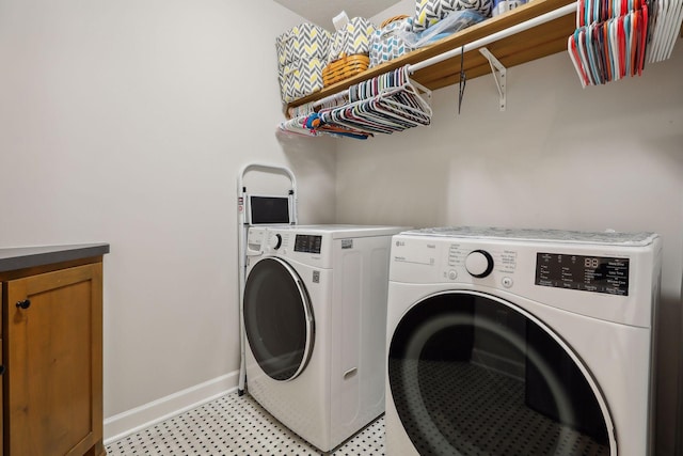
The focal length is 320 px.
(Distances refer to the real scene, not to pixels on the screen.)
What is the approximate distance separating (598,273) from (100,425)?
1749 mm

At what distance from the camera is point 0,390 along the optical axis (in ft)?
2.81

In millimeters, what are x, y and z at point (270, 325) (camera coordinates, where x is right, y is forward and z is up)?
(-345, 1535, -473)

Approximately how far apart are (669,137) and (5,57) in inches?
97.0

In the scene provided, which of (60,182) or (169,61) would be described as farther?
(169,61)

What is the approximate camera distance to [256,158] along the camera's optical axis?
190 centimetres

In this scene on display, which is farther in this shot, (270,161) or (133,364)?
(270,161)

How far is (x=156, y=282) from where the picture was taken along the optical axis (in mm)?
1535

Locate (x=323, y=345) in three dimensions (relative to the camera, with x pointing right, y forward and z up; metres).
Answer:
(-0.07, 1.27, -0.47)

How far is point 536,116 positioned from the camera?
1447mm

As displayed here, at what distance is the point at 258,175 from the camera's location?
192 cm

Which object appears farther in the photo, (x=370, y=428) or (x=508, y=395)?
(x=370, y=428)

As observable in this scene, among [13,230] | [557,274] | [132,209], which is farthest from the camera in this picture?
[132,209]

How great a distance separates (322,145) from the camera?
228cm

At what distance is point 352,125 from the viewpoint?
1.65 metres

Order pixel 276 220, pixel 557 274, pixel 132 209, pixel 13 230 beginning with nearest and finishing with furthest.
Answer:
pixel 557 274
pixel 13 230
pixel 132 209
pixel 276 220

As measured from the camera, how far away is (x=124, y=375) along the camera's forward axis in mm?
1445

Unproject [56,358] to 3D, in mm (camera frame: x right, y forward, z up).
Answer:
(-932, 1029, -425)

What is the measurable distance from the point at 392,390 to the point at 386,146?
4.84ft

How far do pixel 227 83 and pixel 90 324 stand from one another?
4.41 ft

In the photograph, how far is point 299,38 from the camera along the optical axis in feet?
6.01

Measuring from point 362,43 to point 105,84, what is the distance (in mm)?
1222

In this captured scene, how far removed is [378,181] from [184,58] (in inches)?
50.6
